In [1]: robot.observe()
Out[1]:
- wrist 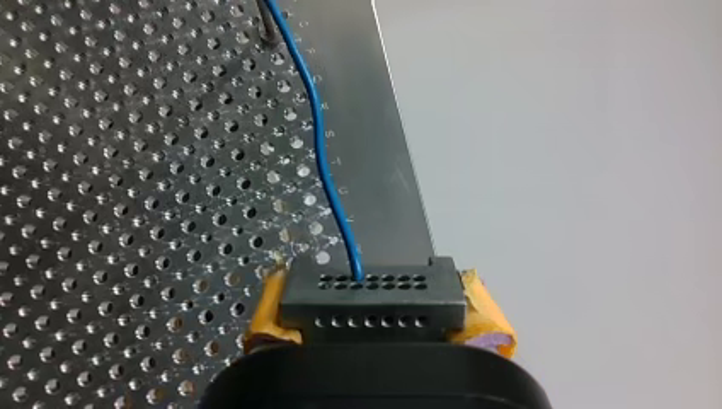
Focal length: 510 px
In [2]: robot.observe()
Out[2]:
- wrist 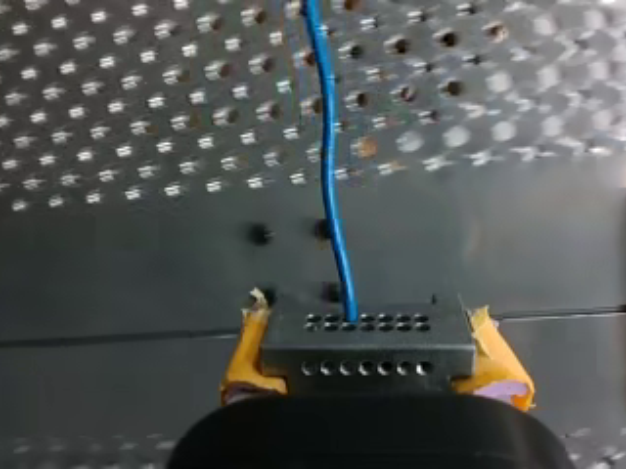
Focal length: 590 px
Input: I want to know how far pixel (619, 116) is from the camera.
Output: 23.1 centimetres
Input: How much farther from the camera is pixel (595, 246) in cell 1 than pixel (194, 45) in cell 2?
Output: 7.4 centimetres
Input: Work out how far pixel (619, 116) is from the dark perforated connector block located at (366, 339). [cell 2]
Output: 17.8 centimetres
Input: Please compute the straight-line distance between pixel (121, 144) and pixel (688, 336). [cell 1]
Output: 39.1 centimetres
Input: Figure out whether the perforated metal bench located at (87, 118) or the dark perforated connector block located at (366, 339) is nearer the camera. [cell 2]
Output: the dark perforated connector block
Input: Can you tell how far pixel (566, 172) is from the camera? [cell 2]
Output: 23.9 centimetres
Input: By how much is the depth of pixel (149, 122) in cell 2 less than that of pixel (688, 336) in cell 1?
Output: 5.7 centimetres
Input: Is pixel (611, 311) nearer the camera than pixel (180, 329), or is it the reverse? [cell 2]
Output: pixel (611, 311)
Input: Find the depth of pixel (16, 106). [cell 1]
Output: 34.2 centimetres
